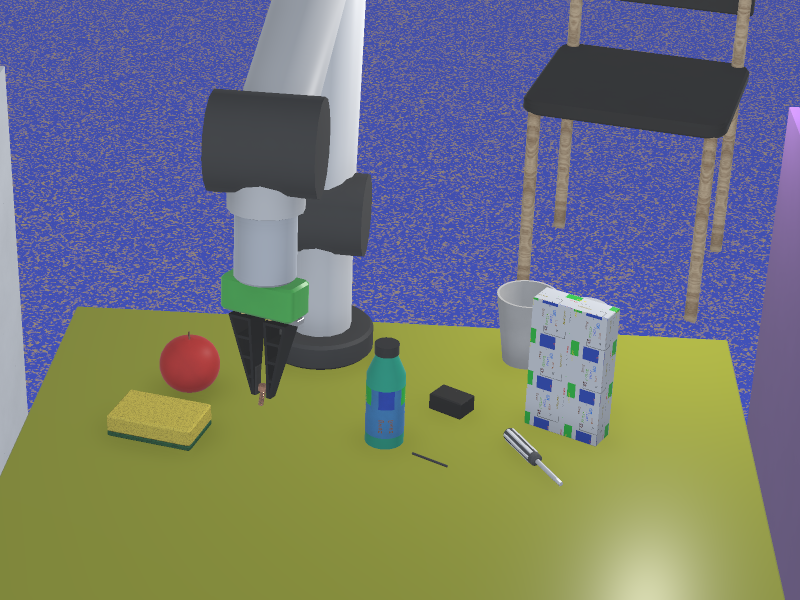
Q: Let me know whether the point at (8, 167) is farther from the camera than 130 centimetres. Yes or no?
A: yes
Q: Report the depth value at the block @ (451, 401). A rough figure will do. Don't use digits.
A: two hundred thirty-four centimetres
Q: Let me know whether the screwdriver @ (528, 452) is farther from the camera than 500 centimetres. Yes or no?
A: no
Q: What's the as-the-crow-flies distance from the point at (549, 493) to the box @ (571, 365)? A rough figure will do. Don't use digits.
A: seventeen centimetres
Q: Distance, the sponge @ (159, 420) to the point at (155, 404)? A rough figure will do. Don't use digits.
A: four centimetres
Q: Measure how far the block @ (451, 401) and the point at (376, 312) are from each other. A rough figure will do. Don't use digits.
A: one hundred seventy-six centimetres
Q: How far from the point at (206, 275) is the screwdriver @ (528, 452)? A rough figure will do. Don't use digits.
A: two hundred eight centimetres
